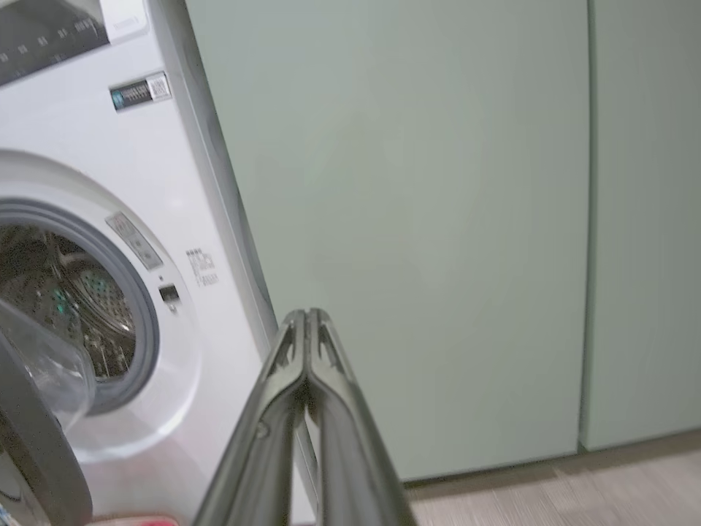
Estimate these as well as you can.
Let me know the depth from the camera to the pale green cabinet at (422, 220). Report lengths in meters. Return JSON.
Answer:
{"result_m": 0.462}
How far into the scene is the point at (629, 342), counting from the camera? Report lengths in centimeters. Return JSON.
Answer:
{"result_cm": 53.9}
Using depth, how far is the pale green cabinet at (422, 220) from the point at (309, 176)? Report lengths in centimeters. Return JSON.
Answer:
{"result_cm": 14.8}
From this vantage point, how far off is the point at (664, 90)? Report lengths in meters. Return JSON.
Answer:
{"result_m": 0.442}
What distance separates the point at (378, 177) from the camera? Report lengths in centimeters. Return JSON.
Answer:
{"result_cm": 44.1}
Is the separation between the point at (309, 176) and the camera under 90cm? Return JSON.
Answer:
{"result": true}
